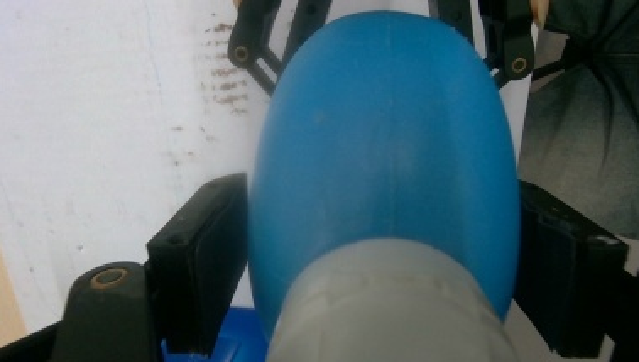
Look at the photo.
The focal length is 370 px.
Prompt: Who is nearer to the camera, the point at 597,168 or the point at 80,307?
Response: the point at 80,307

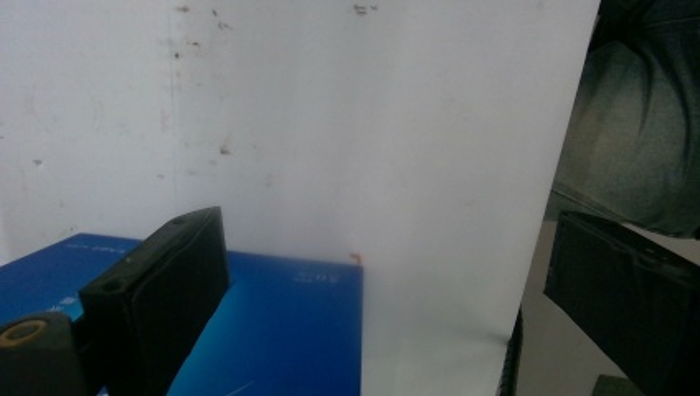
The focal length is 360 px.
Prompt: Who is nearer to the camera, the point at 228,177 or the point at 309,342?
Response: the point at 309,342

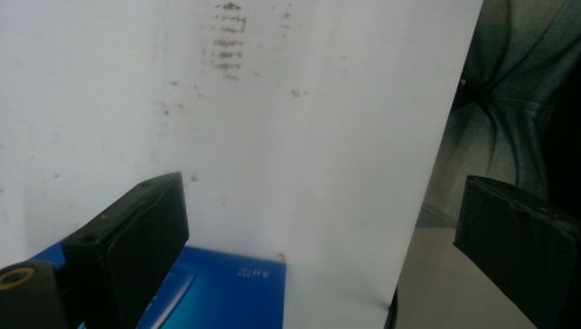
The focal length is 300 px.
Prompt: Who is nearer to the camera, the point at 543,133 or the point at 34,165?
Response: the point at 34,165

